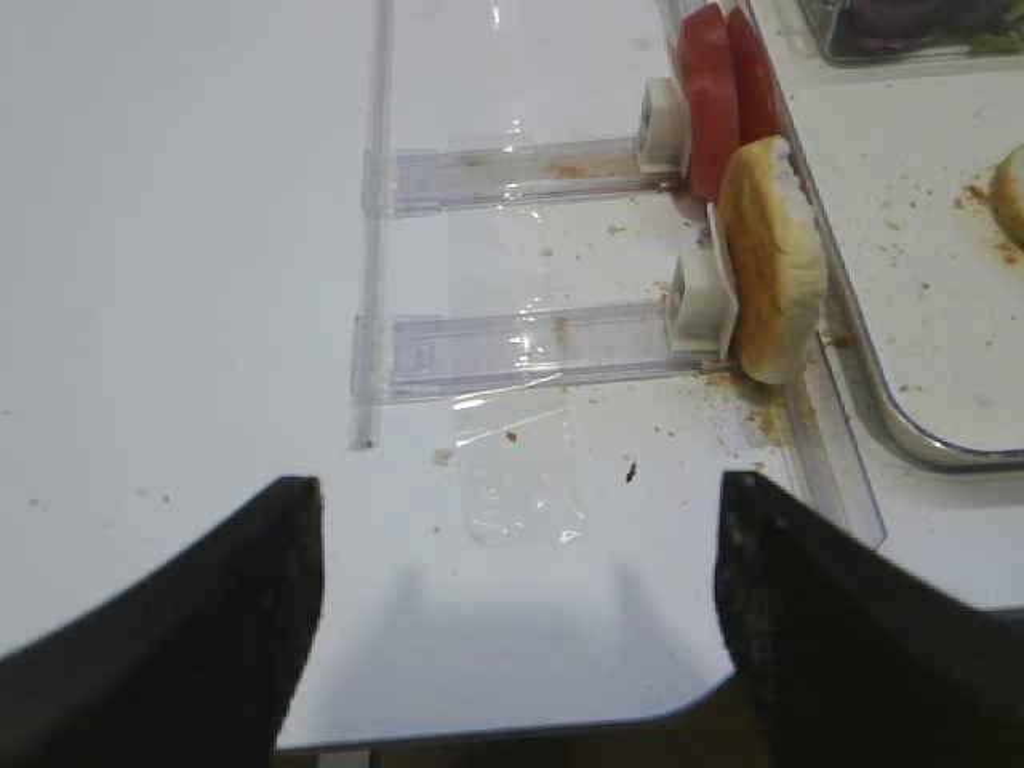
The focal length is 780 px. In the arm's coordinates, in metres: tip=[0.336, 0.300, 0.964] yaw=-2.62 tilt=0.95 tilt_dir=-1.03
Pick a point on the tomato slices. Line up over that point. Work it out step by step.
Tomato slices: at (728, 95)
Where the gripper would land: (528, 703)
Error right in the image ≈ 0.086 m
Error up in the image ≈ 0.211 m
Image right, in the arm's axes = (cos(yaw), sin(yaw)) = (cos(-2.62), sin(-2.62)) = (-0.867, -0.498)
Image up, in the arm's axes = (-sin(yaw), cos(yaw)) = (0.498, -0.867)
Move = error right * image right + error up * image up = 0.086 * (-0.867, -0.498) + 0.211 * (0.498, -0.867) = (0.031, -0.226) m
New position = tip + move = (0.336, 0.300) + (0.031, -0.226) = (0.367, 0.074) m
Distance to move = sqrt(0.031^2 + (-0.226)^2) = 0.228 m
Lined up before moving (within 0.02 m)? 0.228 >= 0.02, so no
